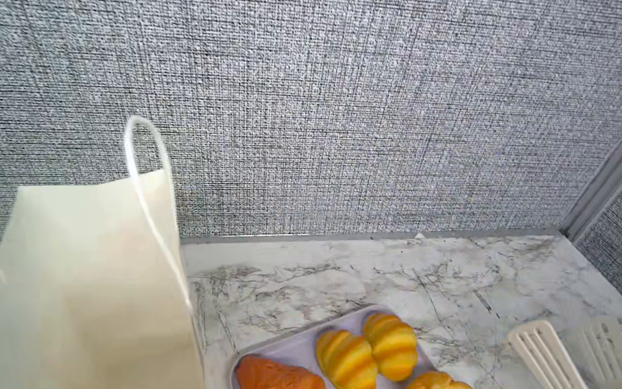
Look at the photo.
Depth estimate for point [427, 386], please.
Approximately 15.9 inches
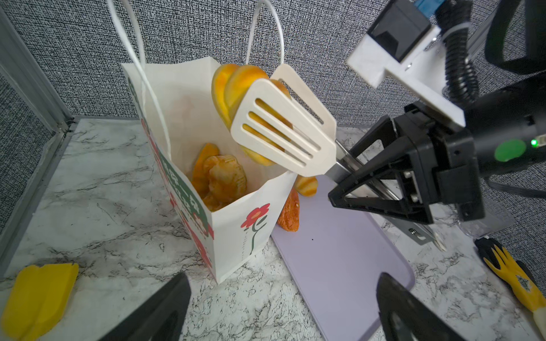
Depth estimate for the purple board seen at [339, 260], please.
Approximately 16.7 inches
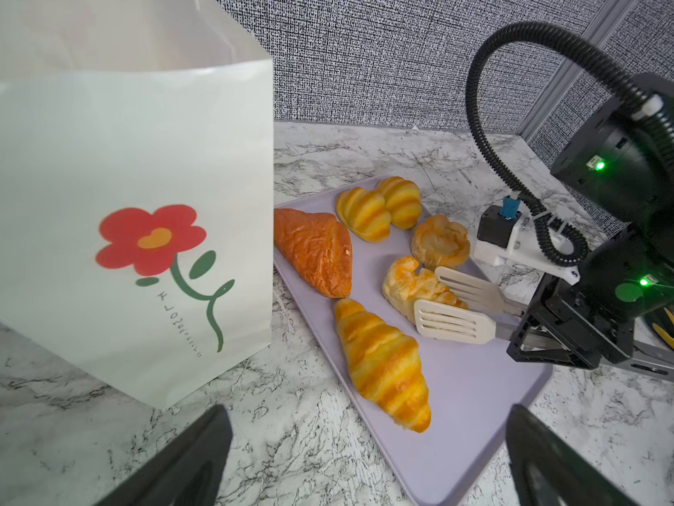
Depth estimate for the round bun seen at [440, 241], please.
Approximately 14.9 inches
